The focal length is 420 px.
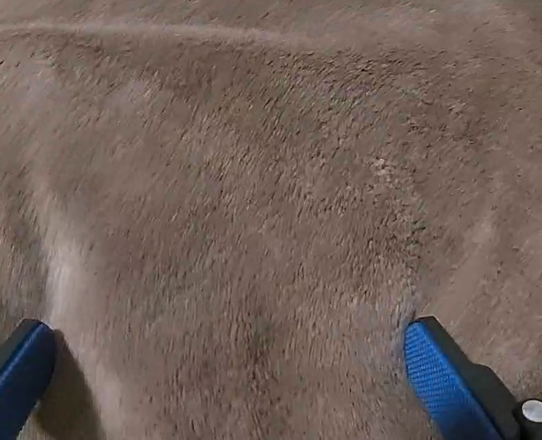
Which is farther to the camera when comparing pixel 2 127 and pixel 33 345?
pixel 2 127

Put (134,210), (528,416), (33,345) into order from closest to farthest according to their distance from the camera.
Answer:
1. (528,416)
2. (33,345)
3. (134,210)

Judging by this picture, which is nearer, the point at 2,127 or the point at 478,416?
the point at 478,416

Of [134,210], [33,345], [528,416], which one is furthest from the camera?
[134,210]

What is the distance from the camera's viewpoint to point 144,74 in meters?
0.127

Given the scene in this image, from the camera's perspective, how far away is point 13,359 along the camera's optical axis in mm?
81

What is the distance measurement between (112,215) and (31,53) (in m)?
0.076

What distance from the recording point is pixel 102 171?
0.116 m

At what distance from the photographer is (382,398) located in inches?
3.99

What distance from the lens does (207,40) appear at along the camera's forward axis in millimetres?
132

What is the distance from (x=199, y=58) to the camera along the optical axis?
130mm

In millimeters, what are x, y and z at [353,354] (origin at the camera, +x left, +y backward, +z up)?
(-22, -105, -35)

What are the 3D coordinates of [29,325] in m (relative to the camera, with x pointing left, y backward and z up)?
(0.062, -0.094, -0.029)

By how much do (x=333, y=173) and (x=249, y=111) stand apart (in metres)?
0.032

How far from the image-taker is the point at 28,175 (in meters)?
0.115

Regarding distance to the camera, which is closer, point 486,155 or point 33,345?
point 33,345

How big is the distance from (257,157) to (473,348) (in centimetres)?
8.3

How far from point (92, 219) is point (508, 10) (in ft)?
0.599

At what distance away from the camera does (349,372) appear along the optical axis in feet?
0.338

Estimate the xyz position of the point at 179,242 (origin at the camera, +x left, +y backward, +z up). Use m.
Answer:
(0.024, -0.111, -0.006)

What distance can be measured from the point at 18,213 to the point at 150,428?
0.075m

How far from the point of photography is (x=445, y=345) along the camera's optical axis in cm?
9.3
